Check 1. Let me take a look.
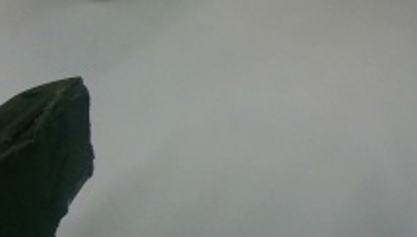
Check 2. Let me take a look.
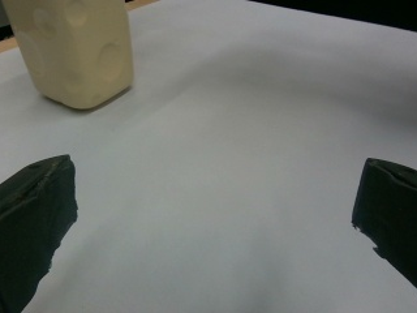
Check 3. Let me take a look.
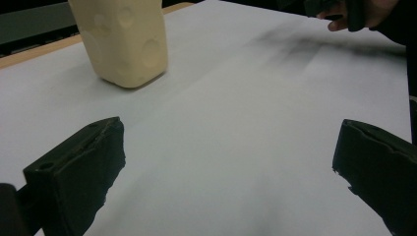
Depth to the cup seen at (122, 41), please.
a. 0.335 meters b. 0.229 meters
b
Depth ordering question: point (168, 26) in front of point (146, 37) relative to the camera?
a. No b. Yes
a
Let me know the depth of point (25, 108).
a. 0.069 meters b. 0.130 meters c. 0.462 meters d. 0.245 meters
d
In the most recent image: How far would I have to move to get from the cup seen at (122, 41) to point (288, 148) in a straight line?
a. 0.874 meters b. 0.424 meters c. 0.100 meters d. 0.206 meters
d
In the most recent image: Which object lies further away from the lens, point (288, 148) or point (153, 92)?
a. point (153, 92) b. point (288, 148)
a
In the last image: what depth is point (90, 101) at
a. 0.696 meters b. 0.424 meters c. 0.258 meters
c
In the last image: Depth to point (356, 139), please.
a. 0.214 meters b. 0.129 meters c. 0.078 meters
c
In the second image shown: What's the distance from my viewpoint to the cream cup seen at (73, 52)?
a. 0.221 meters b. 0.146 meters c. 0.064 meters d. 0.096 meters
a
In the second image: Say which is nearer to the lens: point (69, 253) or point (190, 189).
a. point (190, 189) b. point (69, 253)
b
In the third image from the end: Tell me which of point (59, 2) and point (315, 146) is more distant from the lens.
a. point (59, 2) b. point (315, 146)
a
